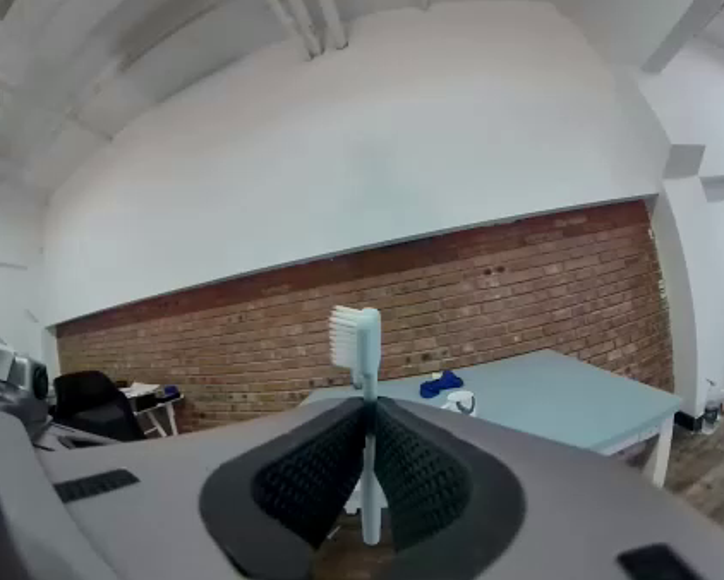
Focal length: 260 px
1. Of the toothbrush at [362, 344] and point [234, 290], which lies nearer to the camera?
The toothbrush at [362, 344]
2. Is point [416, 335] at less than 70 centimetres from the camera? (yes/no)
No
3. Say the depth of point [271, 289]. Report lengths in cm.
145.6 centimetres
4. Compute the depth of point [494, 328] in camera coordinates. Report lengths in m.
1.233 metres
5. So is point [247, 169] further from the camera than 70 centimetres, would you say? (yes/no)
Yes
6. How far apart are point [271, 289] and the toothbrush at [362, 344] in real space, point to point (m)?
1.451 metres
